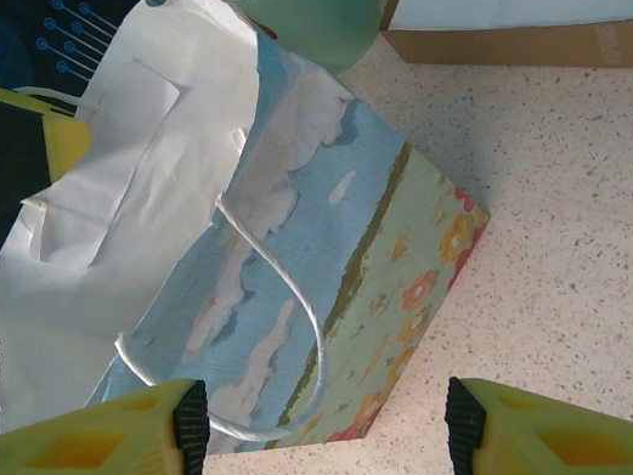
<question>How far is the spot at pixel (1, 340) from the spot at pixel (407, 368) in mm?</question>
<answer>282 mm</answer>
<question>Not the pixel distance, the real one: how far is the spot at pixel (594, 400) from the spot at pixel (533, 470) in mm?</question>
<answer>302 mm</answer>
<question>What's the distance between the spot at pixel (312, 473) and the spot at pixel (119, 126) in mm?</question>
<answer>322 mm</answer>
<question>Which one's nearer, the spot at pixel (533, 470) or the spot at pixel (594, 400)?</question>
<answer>the spot at pixel (533, 470)</answer>
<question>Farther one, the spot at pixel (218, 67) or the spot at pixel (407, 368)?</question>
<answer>the spot at pixel (407, 368)</answer>
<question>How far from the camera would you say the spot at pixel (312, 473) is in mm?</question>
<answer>415 mm</answer>
